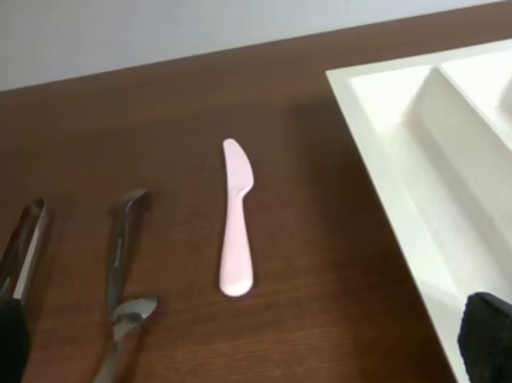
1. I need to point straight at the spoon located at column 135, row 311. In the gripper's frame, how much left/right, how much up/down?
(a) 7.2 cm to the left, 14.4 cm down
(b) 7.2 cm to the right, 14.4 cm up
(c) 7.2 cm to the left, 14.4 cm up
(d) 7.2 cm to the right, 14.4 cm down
a
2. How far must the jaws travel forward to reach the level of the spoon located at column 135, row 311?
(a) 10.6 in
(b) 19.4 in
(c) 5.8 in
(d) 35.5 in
c
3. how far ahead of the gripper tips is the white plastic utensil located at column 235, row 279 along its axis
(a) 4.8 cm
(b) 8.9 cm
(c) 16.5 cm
c
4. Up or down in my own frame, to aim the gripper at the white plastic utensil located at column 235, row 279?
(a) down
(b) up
a
